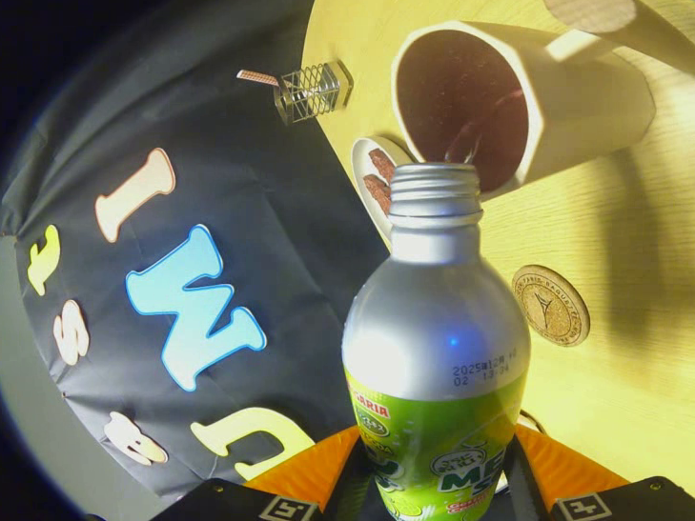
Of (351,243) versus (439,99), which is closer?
(439,99)

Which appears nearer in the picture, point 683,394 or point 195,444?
point 683,394

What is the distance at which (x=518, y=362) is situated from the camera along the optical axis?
0.08 meters

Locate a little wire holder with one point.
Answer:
(311,91)

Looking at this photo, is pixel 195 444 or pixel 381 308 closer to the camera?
pixel 381 308

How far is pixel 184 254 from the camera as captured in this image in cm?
66.4

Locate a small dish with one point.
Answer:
(371, 170)

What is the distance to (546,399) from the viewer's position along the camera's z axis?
30.3 centimetres

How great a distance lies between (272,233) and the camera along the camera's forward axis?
0.68 m

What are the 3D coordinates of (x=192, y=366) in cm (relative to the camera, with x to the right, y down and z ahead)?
(-38.9, 25.7, 64.0)

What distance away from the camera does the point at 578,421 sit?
0.25m

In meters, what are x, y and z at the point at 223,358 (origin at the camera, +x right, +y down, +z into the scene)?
(-0.296, 0.234, 0.643)

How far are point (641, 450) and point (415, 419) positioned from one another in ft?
1.06

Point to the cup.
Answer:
(520, 103)

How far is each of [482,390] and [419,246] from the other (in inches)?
1.96

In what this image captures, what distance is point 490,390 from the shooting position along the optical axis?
0.07 meters

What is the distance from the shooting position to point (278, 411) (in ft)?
2.08

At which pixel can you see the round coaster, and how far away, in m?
(550, 304), 0.235 m

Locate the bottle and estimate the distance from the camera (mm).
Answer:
(434, 359), 73 mm

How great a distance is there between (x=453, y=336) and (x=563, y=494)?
2.80 inches

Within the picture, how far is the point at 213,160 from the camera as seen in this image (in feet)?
2.25

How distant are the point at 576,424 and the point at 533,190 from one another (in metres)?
0.33
